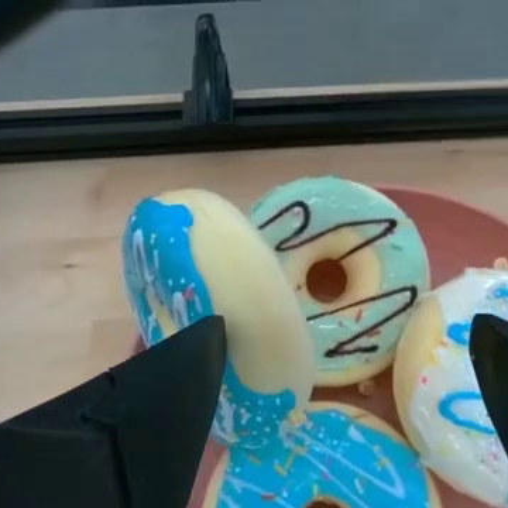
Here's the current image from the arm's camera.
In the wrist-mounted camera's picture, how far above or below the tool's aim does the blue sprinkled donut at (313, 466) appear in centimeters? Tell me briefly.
6.2 cm down in the wrist view.
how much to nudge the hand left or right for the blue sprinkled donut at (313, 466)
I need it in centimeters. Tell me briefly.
Looks like 0.9 cm to the left.
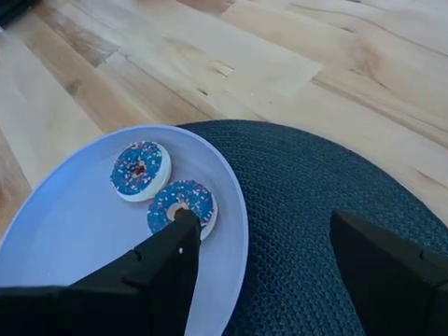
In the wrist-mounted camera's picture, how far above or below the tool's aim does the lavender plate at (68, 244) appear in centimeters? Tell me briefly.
8.1 cm down in the wrist view.
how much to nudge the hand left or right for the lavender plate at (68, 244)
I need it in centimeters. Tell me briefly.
Looks like 14.2 cm to the left.
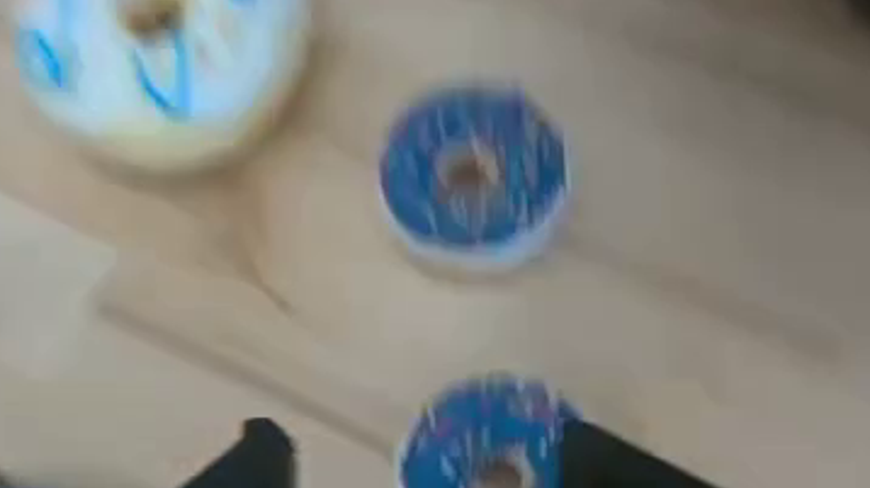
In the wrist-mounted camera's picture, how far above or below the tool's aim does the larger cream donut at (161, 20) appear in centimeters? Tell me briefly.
5.5 cm up in the wrist view.
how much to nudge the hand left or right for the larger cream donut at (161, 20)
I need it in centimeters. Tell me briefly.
Looks like 6.1 cm to the left.
